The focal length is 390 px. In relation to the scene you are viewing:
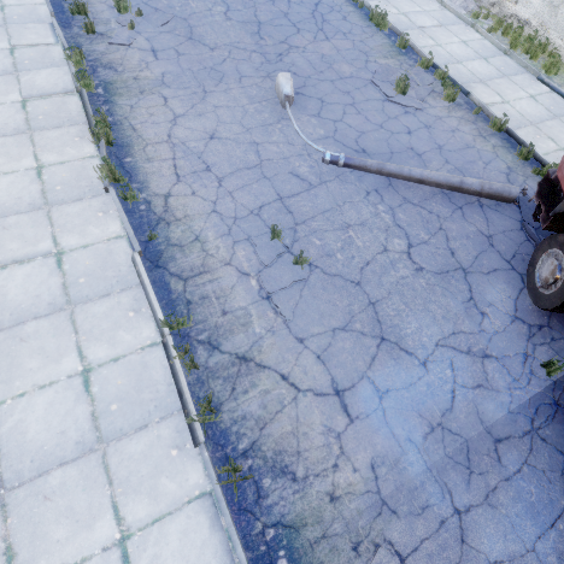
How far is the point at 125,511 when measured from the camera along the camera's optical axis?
4.54m

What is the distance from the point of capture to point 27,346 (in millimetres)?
5401

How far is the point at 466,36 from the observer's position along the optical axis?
11.5m

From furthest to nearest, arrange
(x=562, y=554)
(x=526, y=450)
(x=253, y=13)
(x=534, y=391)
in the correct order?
1. (x=253, y=13)
2. (x=534, y=391)
3. (x=526, y=450)
4. (x=562, y=554)

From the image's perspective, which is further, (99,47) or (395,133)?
(99,47)

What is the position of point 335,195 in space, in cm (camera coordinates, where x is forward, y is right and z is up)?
(731, 106, 168)

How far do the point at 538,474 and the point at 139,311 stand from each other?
19.3ft

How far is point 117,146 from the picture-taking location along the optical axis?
7484 mm

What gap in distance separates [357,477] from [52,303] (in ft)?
15.6

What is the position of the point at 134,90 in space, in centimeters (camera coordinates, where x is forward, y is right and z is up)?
(842, -316, 415)

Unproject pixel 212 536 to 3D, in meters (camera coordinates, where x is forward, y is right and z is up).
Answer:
(4.42, -0.72, -2.74)

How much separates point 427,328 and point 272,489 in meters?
3.20

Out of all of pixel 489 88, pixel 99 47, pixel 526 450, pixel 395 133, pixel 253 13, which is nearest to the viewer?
pixel 526 450

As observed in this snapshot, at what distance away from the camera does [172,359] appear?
5305 mm

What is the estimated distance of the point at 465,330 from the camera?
236 inches

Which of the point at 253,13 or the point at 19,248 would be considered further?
the point at 253,13

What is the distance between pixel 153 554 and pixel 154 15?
38.2ft

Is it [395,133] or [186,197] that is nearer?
[186,197]

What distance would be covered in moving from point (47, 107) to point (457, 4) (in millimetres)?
13480

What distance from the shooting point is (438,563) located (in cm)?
444

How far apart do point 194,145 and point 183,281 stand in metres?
3.16

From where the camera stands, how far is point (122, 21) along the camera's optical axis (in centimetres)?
976

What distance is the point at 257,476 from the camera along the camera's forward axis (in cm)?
478
